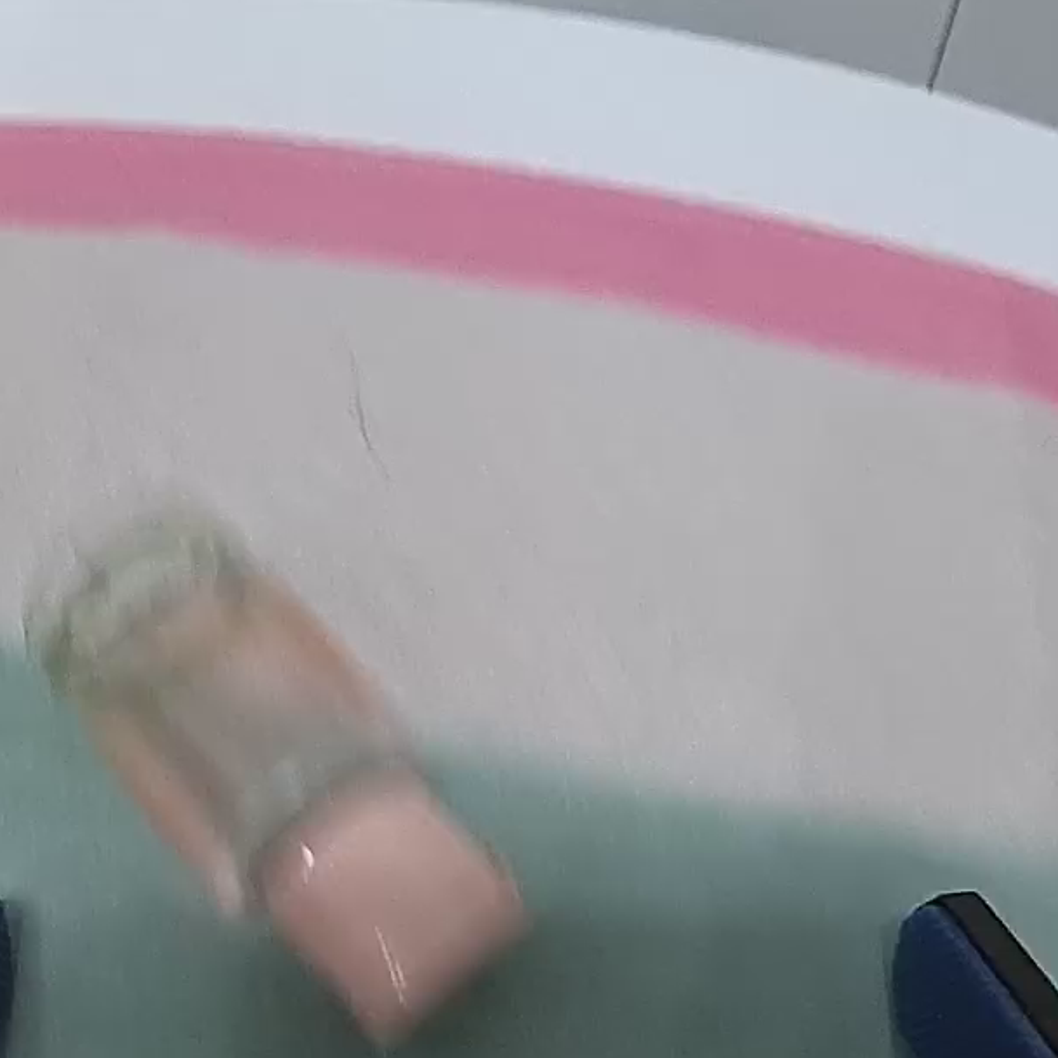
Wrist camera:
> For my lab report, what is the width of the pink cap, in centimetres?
1.9 cm
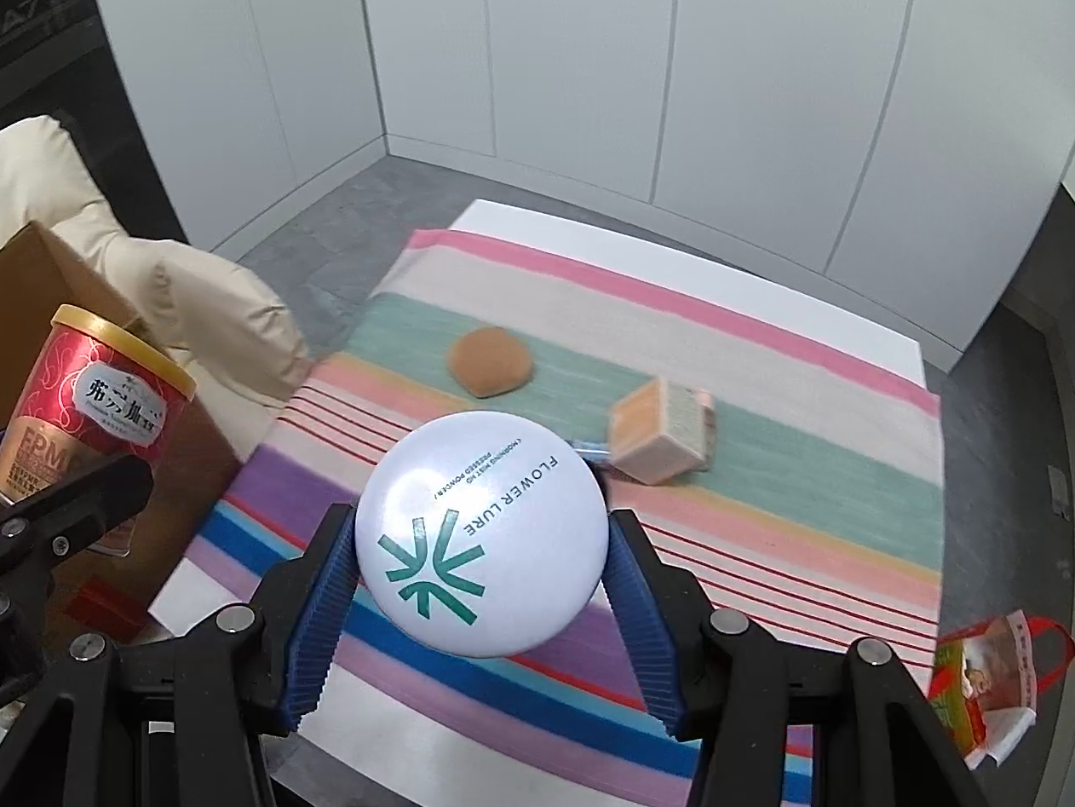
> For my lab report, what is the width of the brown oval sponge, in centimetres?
6.5 cm
